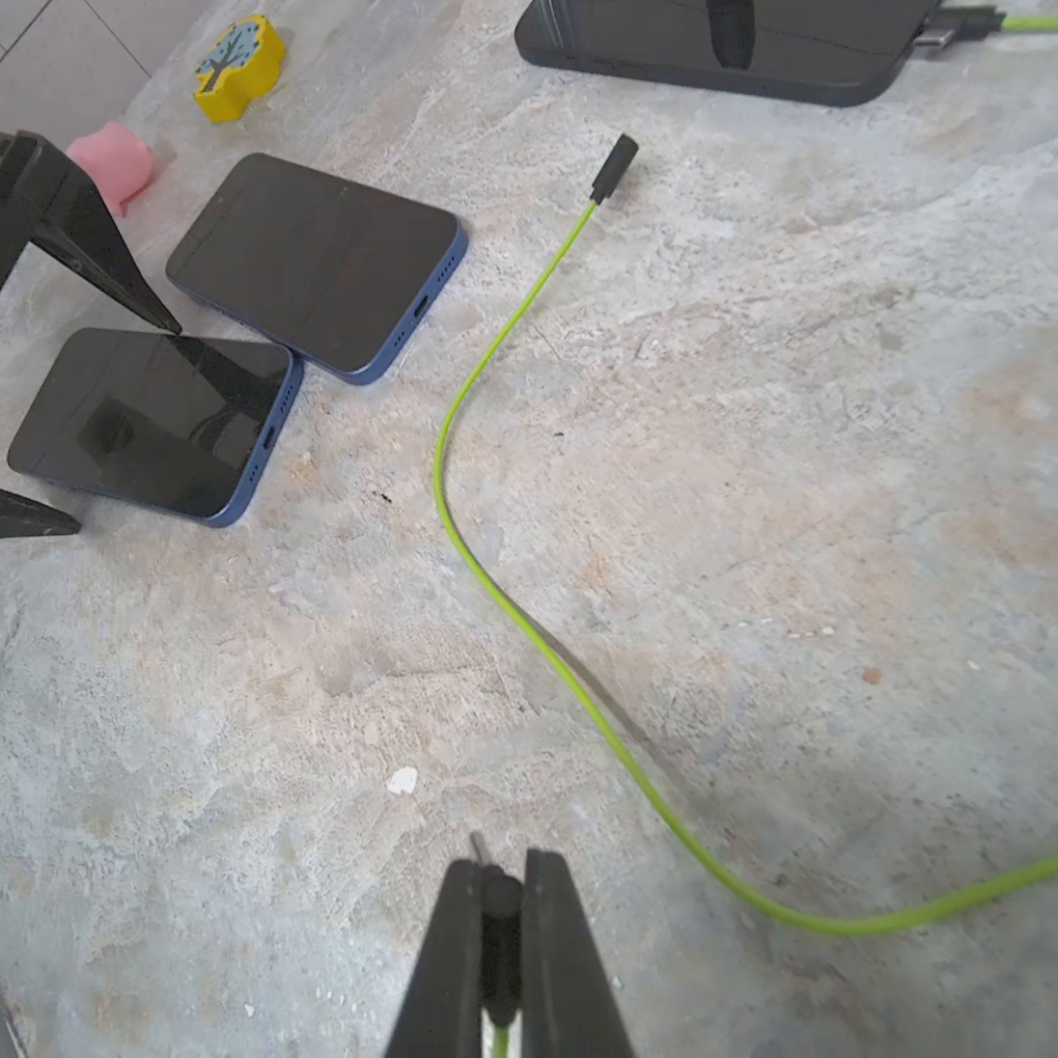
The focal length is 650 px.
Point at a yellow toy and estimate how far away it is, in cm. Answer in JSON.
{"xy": [237, 74], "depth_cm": 34.5}
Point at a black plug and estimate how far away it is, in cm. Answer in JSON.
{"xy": [624, 151], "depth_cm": 20.8}
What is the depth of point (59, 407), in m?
0.304
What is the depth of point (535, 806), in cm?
16.0
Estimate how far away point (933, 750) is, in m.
0.134
